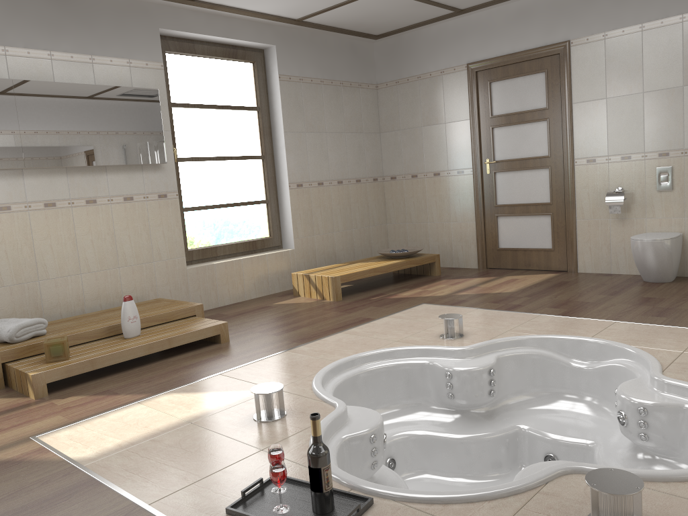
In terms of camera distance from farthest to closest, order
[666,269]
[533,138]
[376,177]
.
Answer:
[376,177], [533,138], [666,269]

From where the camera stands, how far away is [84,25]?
14.7ft

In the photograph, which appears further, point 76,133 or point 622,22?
point 622,22

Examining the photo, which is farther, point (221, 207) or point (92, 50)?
point (221, 207)

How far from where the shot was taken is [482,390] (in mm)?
3300

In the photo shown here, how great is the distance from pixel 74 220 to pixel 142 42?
1558mm

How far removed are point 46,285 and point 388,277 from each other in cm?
330

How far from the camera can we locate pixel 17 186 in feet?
13.7

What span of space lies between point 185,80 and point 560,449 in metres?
4.25

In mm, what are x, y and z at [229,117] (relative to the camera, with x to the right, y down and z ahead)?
(-1092, -1335, 5678)

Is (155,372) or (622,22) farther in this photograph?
(622,22)

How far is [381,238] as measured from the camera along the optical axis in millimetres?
7080

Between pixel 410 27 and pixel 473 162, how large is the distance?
61.9 inches

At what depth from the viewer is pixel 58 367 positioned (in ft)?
10.8

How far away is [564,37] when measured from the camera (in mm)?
5424

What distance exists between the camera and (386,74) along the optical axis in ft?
22.4

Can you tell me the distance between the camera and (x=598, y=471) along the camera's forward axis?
1711mm

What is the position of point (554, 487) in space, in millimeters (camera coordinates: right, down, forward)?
(668, 728, 1890)

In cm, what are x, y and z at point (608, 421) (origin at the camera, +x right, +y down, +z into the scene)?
(143, 88, 322)

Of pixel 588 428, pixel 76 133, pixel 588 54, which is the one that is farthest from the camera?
pixel 588 54

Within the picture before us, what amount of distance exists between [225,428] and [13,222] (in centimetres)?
256

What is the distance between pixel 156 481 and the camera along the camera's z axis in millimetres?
2152

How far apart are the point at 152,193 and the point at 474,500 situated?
387cm
